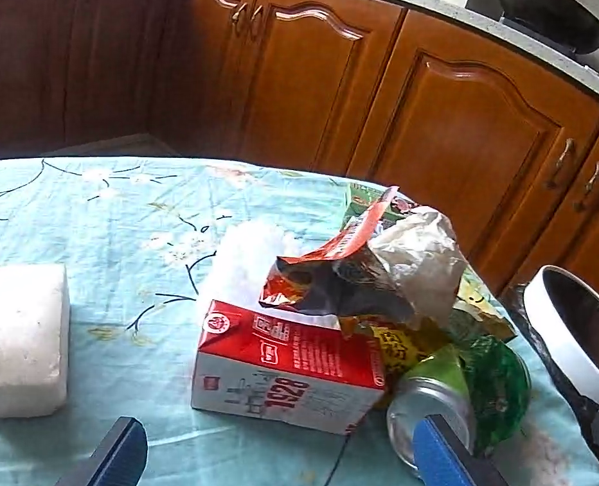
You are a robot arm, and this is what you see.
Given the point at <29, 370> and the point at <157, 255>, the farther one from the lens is the point at <157, 255>.
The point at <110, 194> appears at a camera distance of 34.3 cm.
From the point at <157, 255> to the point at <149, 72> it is 118.8 cm.
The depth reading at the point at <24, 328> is 16.6 cm.
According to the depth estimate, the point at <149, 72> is 123.8 cm from the camera.
